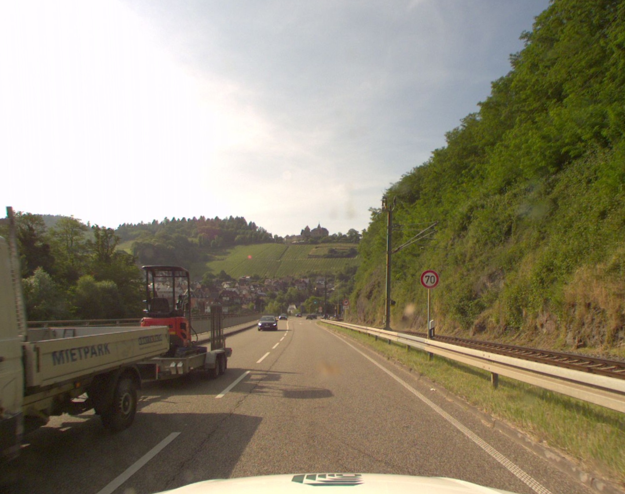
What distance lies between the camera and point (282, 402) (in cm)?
705

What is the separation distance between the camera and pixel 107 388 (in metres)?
5.98

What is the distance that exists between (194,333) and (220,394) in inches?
129

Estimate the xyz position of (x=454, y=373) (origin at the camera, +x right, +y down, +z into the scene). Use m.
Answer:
(2.93, 2.56, 8.39)

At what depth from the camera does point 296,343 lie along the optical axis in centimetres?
2192

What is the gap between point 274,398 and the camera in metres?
7.55

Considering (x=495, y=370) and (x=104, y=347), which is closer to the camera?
(x=104, y=347)

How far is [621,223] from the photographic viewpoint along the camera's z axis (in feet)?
63.0

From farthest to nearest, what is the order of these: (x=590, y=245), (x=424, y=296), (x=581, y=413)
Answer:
1. (x=424, y=296)
2. (x=590, y=245)
3. (x=581, y=413)

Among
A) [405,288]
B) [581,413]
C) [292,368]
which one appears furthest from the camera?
[405,288]

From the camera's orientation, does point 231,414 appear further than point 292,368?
No

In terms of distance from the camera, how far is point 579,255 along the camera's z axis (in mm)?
20274

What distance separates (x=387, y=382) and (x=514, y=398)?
3578 mm

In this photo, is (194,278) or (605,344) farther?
(605,344)

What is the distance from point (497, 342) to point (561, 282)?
4225mm

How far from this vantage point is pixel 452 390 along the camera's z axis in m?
7.17

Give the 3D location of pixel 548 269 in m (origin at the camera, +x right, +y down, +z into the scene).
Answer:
(12.54, 1.21, 22.41)

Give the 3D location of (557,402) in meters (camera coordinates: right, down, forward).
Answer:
(3.24, 2.01, 5.30)

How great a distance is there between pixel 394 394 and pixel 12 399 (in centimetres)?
597

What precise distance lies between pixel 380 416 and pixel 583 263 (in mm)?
18092

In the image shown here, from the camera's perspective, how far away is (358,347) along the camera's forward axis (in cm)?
1890

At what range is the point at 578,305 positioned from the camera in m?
18.8

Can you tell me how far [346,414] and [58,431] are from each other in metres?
3.75
